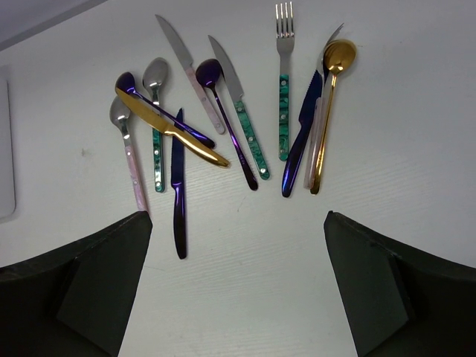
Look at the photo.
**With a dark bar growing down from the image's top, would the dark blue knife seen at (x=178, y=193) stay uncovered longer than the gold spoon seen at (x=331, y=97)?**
yes

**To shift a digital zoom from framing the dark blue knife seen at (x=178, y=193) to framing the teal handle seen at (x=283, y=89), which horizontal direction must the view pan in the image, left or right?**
right

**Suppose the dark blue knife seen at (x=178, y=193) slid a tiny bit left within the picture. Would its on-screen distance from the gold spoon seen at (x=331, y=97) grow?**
yes

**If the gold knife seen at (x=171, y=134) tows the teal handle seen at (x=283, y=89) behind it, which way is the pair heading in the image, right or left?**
left

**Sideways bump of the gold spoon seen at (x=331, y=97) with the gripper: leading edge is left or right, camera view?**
right

